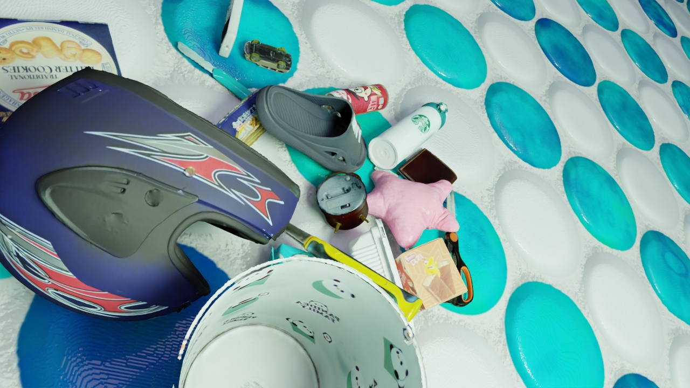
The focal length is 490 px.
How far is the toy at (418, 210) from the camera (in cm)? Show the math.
Edges: (369, 214), (453, 215)
True size across the line of sight ~ 14.8 cm
Size in the image = sqrt((453 - 369)**2 + (215 - 214)**2) = 84 px
Depth = focal length * true size / size in the image = 490 * 14.8 / 84 = 86.3 cm
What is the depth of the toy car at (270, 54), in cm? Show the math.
Edges: (244, 48), (291, 63)
True size across the line of sight ~ 9.2 cm
Size in the image = sqrt((291 - 244)**2 + (63 - 48)**2) = 49 px
Depth = focal length * true size / size in the image = 490 * 9.2 / 49 = 92.0 cm
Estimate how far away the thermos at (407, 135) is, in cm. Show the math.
Edges: (370, 160), (447, 108)
True size across the line of sight ~ 18.5 cm
Size in the image = sqrt((447 - 370)**2 + (160 - 108)**2) = 93 px
Depth = focal length * true size / size in the image = 490 * 18.5 / 93 = 97.5 cm
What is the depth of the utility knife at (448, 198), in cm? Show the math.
Edges: (374, 167), (455, 214)
True size across the line of sight ~ 18.3 cm
Size in the image = sqrt((455 - 374)**2 + (214 - 167)**2) = 94 px
Depth = focal length * true size / size in the image = 490 * 18.3 / 94 = 95.4 cm
